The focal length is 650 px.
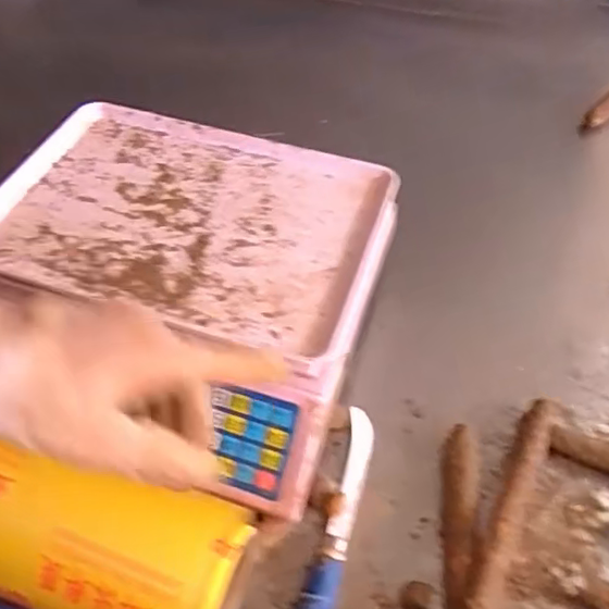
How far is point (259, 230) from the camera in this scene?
56.2 cm

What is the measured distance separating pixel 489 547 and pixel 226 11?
101.9 centimetres

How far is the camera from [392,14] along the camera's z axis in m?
1.111

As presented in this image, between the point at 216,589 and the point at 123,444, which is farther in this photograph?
the point at 216,589

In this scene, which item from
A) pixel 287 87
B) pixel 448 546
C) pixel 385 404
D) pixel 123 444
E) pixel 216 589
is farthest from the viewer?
pixel 287 87

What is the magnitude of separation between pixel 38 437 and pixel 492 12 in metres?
1.072

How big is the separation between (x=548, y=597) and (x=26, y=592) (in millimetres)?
362

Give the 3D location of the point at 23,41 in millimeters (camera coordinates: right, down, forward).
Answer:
(-591, -552, 1305)

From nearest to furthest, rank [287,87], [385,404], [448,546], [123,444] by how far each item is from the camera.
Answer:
[123,444] → [448,546] → [385,404] → [287,87]

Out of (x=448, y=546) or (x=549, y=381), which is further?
(x=549, y=381)

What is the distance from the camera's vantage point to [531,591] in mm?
500

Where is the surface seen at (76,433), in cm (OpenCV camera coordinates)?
(-9.9, 5.5, 28.7)

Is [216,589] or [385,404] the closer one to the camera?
[216,589]

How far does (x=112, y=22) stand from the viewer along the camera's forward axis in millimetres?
1228

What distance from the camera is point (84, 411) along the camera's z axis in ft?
0.943

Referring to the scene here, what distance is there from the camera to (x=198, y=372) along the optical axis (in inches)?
12.79

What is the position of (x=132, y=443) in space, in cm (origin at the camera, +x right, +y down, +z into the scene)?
(-7.8, 6.1, 29.6)

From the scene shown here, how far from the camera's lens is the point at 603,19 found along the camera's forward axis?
1.045m

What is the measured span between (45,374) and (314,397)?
24.8 cm

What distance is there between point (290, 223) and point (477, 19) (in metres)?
0.753

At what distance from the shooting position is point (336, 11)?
112.3 cm

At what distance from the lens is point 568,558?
20.35 inches

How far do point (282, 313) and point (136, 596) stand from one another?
21.3cm
